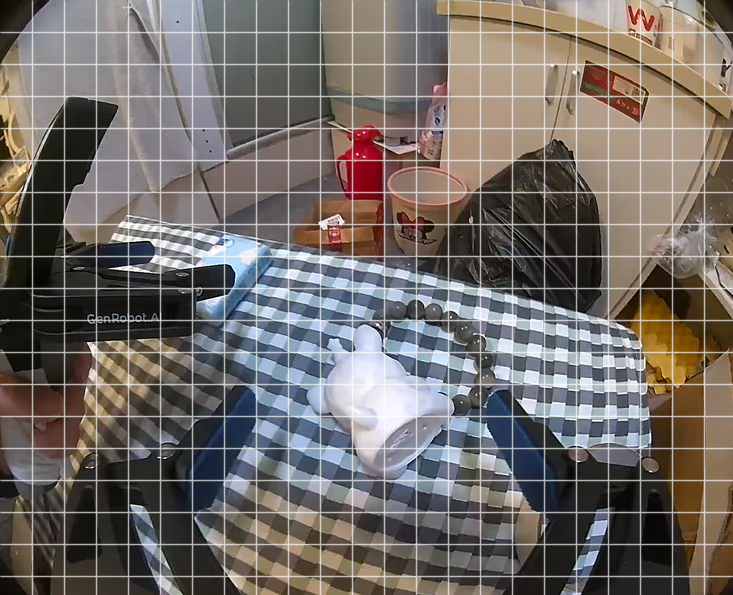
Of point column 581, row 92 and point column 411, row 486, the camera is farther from point column 581, row 92.
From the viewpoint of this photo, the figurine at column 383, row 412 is 11.4 centimeters away.
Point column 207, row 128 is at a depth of 89.1 centimeters.
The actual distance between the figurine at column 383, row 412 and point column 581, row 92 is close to 70.4 centimeters.
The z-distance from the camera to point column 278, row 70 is 89.0 centimeters.
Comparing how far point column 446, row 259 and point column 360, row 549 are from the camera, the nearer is point column 360, row 549.
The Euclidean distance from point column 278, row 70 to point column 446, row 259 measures 98.8 centimeters.
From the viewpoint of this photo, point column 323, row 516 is 12.0 centimeters away.
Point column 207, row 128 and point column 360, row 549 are 126.0 centimeters apart.
